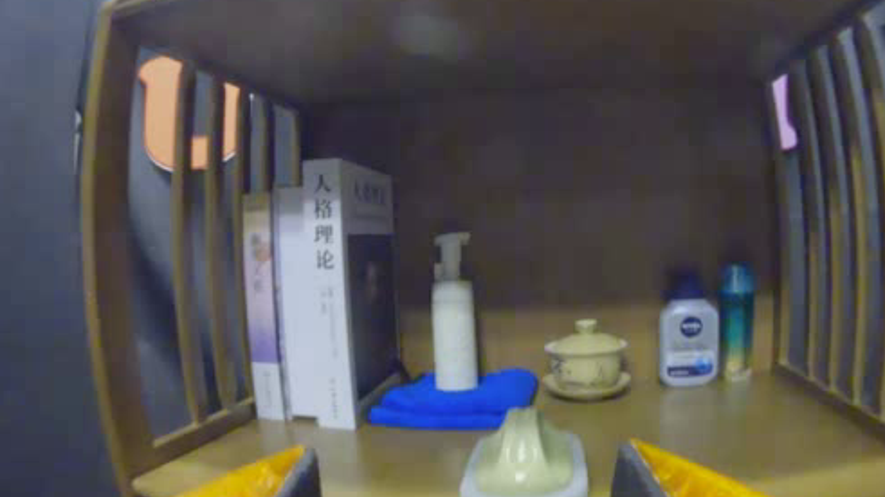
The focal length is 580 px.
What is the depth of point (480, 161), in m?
0.619
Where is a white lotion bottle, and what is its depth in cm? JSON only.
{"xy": [453, 292], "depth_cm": 57.2}
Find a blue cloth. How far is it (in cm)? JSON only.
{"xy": [422, 409], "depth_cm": 47.8}
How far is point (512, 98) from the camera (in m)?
0.612
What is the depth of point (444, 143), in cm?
62.5
